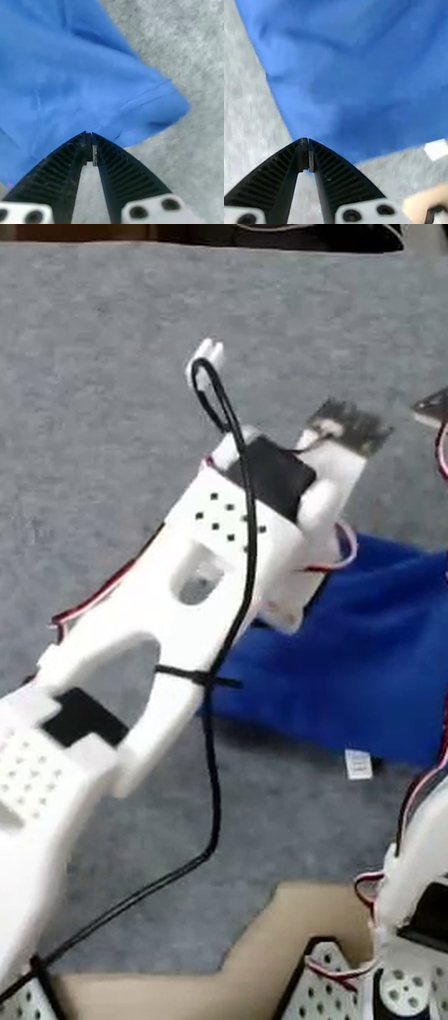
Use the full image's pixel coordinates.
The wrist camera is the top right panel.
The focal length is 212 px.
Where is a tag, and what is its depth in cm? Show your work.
Position in the image: (436, 149)
Endpoints: (426, 154), (447, 143)
Apparent span = sqrt((447 - 426)^2 + (154 - 143)^2) = 24 px
Physical span: about 2.0 cm
Depth = focal length * physical span / apparent span = 212 * 2.0 / 24 = 17.7 cm
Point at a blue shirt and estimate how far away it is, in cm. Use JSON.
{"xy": [368, 70], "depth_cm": 16.0}
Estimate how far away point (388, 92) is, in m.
0.167
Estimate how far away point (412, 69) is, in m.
0.160
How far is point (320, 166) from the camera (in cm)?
10.1
